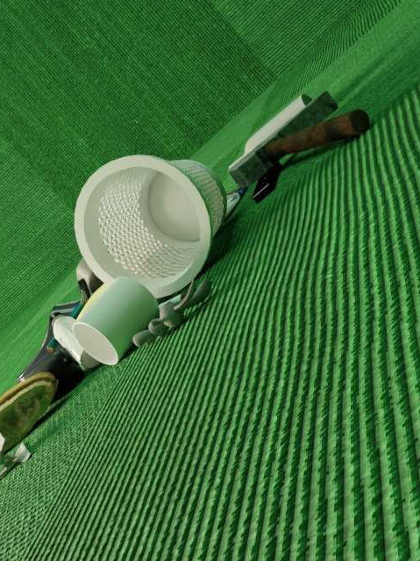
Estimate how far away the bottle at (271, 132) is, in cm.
144.0
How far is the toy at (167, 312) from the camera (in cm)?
92.2
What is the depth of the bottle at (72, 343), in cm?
113.1
